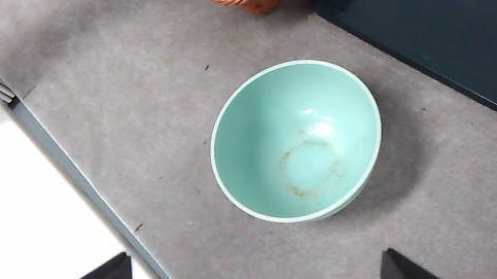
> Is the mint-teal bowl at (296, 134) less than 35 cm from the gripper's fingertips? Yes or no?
Yes
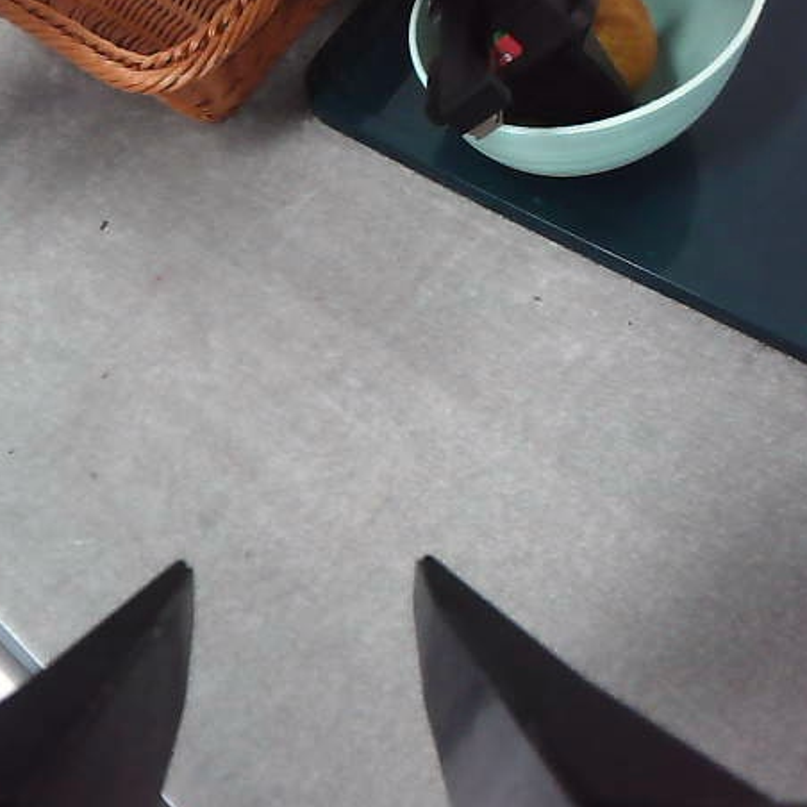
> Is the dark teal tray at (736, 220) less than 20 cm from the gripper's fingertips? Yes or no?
No
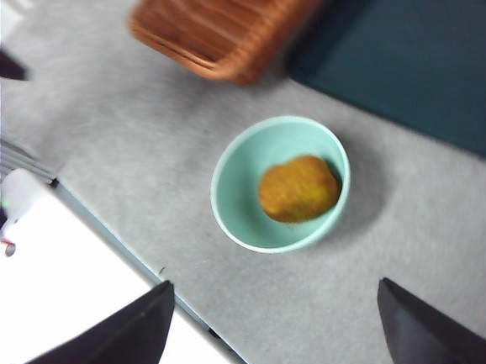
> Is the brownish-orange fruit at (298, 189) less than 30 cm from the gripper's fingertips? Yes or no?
Yes
